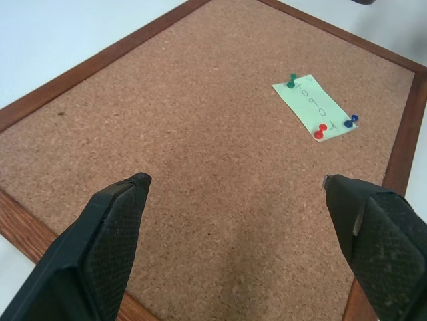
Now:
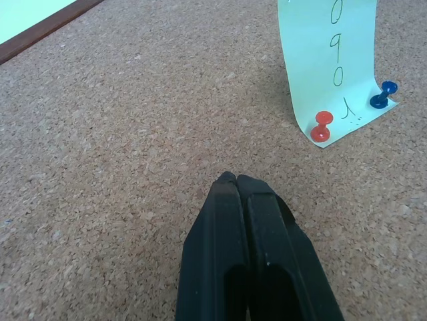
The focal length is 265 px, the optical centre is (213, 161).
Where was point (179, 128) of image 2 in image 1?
[246, 119]
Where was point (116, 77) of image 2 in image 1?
[205, 80]
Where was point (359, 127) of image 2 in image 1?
[337, 135]
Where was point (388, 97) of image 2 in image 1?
[353, 123]
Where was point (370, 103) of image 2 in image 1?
[344, 124]
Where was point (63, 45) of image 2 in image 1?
[164, 49]
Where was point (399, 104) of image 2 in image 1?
[358, 127]
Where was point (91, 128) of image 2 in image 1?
[196, 109]
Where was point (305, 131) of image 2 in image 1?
[310, 132]
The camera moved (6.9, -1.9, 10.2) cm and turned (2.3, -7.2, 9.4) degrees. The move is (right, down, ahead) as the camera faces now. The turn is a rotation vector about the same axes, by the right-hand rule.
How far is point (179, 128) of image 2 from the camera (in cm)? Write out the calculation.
In image 1: (246, 119)
Lens distortion: small
With the camera's turn undone = (246, 119) rotated by (-2.3, 7.2, -9.4) degrees = (273, 121)
Parallax in x = 273 - 179 = 94 px
Pixels from centre = 273 - 213 = 60 px
Depth = (focal length * move right - pixels from centre * move ahead) / parallax = (265 * 6.9 - 60 * 10.2) / 94 = (1828.5 - 612) / 94 = 1216.5 / 94 = 12.9 cm
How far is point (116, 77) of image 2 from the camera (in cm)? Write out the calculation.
In image 1: (205, 80)
Lens distortion: small
With the camera's turn undone = (205, 80) rotated by (-2.3, 7.2, -9.4) degrees = (226, 91)
Parallax in x = 226 - 116 = 110 px
Pixels from centre = 226 - 213 = 13 px
Depth = (focal length * move right - pixels from centre * move ahead) / parallax = (265 * 6.9 - 13 * 10.2) / 110 = (1828.5 - 132.6) / 110 = 1695.9 / 110 = 15.4 cm
